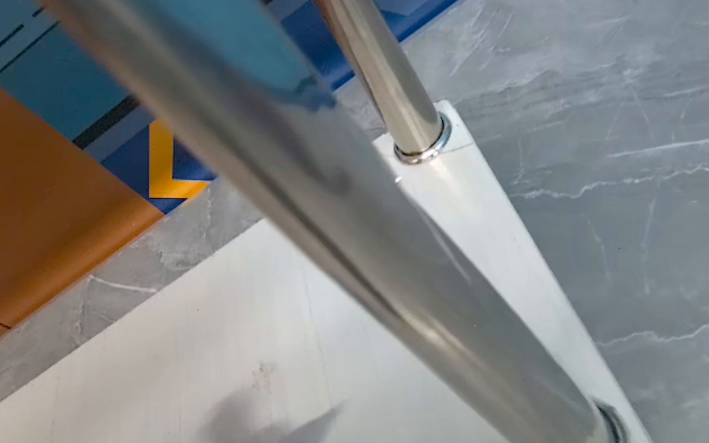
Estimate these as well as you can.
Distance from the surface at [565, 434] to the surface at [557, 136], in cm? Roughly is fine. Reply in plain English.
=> Looks like 22 centimetres.
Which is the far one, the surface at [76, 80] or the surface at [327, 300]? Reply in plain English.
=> the surface at [76, 80]
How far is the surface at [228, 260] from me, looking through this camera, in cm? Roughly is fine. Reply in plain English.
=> I'd say 31 centimetres.
